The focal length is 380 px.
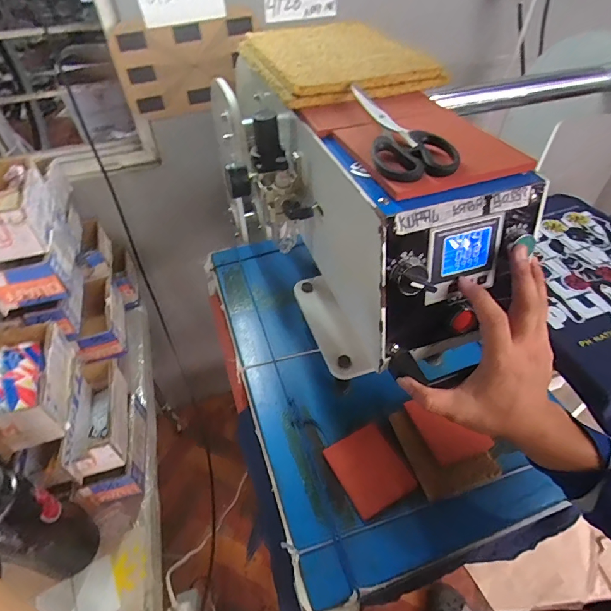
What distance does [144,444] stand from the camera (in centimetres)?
68.2

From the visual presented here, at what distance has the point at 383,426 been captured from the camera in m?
0.509

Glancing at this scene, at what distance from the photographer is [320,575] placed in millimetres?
404

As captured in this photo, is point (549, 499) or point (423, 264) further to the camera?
point (549, 499)

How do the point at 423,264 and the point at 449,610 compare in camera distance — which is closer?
the point at 423,264

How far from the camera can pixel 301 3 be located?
0.775 m

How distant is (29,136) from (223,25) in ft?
2.791

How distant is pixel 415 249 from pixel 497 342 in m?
0.106

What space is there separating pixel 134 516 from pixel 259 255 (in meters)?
0.504

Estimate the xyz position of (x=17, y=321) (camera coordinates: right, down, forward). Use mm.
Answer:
(-452, 25, 602)

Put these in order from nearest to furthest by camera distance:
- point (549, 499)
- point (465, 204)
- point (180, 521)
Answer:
point (465, 204)
point (549, 499)
point (180, 521)

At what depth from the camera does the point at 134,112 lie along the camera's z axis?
816 mm

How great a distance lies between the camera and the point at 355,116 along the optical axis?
15.46 inches

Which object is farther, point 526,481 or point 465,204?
point 526,481

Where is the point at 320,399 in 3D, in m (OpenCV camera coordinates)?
(0.022, 0.133, 0.542)

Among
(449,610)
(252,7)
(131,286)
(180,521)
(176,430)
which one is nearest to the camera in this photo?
(252,7)

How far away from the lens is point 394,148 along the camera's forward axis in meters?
0.327

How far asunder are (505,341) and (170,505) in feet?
4.584

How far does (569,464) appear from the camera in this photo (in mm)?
326

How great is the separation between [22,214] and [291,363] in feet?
1.408

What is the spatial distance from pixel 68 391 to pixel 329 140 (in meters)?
0.525

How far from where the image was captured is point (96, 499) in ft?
1.985

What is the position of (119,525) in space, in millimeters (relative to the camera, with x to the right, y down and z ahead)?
(-300, 355, 619)
